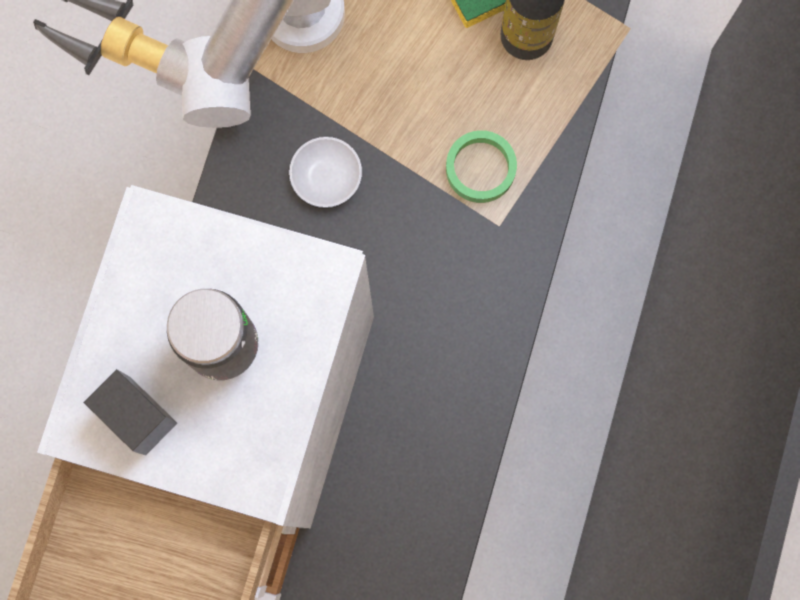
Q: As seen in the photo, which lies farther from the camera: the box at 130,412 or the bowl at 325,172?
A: bowl
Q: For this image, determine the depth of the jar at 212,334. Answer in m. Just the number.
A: 1.3
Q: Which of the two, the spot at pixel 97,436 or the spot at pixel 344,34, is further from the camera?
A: spot at pixel 344,34
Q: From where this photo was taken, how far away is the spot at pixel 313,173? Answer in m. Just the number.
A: 1.9
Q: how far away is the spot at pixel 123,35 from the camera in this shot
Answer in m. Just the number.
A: 1.8
